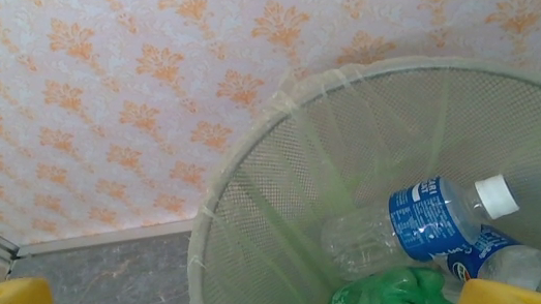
[request] Would a person facing the camera need to reach to their right to get the bin located at column 357, row 133?
[1] yes
[2] no
[reply] 2
[request] If a printed copy of the photo were rotated by 180 degrees twice, where would the white cap located at column 500, row 204 be, left or right?
[1] left
[2] right
[reply] 2
[request] If air were blown at the bin located at column 357, row 133 from the photo's middle outward, which way would the bin located at column 357, row 133 be pushed, right or left?
[1] right
[2] left
[reply] 1
[request] Suppose the blue-labelled bottle located at column 430, row 219 gets flicked horizontally so it leaves the picture as soon as possible. Does it go right or left?
[1] right
[2] left
[reply] 1
